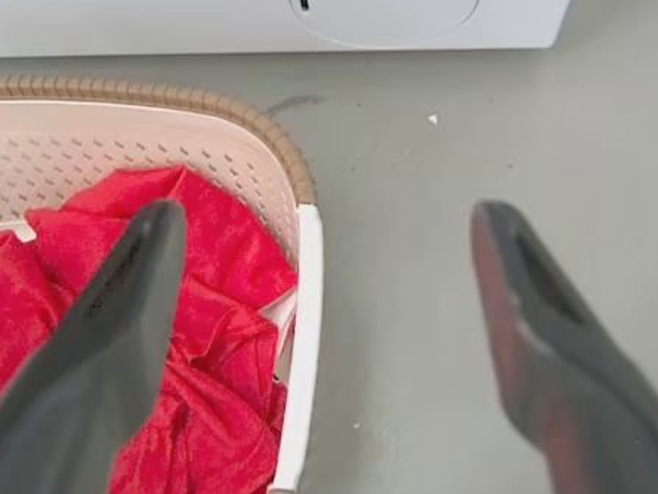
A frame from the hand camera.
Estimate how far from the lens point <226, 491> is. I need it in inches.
16.6 in
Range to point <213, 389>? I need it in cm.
41.4 cm
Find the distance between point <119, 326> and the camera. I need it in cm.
9.3 cm
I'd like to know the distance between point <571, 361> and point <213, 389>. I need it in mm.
348 mm
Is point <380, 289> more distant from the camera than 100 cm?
no
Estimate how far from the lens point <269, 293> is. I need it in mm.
434 mm
